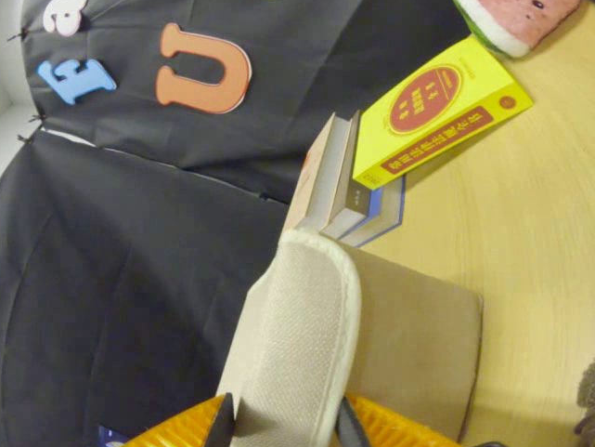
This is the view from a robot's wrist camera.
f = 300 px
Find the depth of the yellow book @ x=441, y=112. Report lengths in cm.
About 30.2 cm.

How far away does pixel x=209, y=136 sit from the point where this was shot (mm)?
Close to 954 mm.

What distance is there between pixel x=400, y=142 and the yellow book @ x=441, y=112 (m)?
Around 0.074 m, point to point.

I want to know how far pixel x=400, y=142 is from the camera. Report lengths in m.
The depth is 0.357 m.

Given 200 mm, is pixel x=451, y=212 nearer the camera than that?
No

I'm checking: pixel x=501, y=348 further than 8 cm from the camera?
Yes

